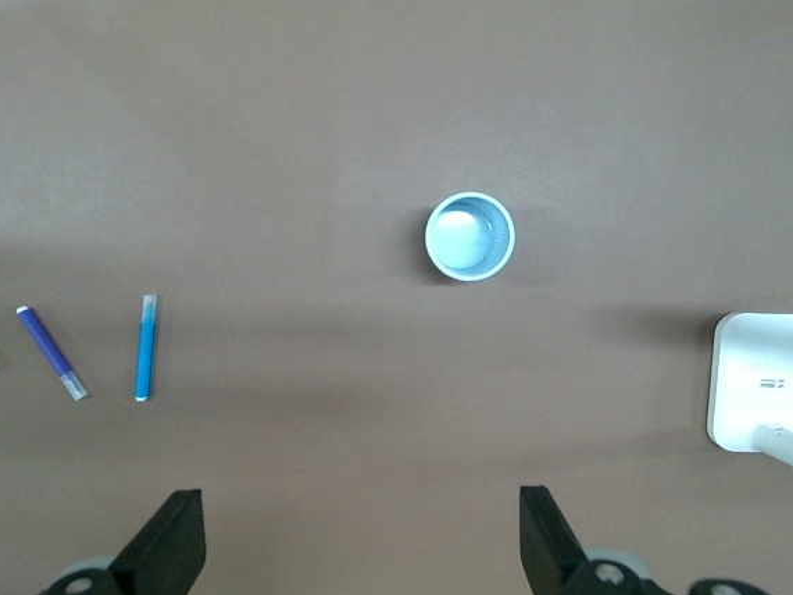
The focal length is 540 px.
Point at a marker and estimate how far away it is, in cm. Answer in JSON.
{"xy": [28, 319], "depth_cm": 65.2}
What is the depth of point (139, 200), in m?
0.645
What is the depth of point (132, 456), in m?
0.680
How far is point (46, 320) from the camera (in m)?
0.664
